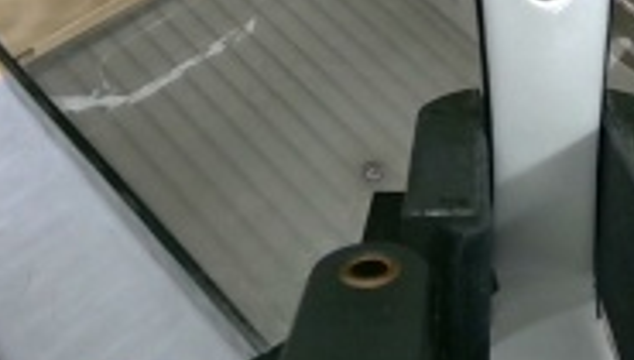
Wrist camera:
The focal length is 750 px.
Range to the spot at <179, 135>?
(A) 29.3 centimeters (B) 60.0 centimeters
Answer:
(A) 29.3 centimeters
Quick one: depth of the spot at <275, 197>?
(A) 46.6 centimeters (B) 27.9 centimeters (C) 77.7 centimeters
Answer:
(B) 27.9 centimeters
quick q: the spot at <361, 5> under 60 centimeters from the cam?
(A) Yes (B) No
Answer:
(A) Yes
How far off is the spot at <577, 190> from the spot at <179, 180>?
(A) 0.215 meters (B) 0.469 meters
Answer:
(A) 0.215 meters
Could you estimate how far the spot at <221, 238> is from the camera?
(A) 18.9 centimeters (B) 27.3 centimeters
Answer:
(B) 27.3 centimeters
